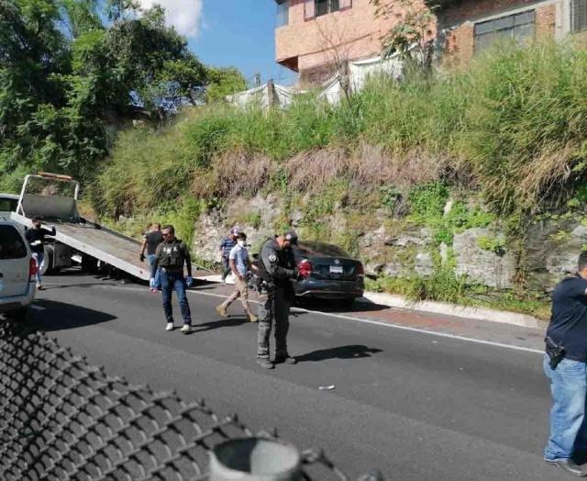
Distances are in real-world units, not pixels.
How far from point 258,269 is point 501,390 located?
10.5 feet

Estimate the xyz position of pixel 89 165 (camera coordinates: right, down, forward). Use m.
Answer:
(-8.58, -3.14, 24.25)

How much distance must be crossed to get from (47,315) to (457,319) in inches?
301

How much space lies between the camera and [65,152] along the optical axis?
24.0m

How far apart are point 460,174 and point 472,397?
25.8ft

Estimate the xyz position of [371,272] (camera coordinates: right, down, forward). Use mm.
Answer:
(1925, 777, 14148)

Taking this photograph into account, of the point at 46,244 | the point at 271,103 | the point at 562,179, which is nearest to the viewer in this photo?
the point at 562,179

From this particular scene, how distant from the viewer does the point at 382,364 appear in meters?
7.37

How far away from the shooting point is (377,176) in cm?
1449

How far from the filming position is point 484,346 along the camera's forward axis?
886cm

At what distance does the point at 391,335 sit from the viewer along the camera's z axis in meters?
9.44

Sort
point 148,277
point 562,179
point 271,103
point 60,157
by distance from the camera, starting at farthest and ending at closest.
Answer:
point 60,157 → point 271,103 → point 148,277 → point 562,179

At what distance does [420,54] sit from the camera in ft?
64.1

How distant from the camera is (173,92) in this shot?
26109mm

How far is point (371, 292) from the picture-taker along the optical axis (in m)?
13.8

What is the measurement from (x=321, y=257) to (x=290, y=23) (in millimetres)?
17569

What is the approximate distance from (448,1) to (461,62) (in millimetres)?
4661

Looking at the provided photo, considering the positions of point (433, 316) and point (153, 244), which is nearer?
point (433, 316)

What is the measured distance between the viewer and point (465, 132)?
13008 mm

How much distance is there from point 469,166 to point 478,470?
377 inches

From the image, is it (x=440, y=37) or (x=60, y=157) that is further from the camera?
(x=60, y=157)

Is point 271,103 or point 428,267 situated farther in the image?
point 271,103

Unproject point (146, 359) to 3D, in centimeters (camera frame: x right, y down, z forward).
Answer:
(-184, 149, 722)
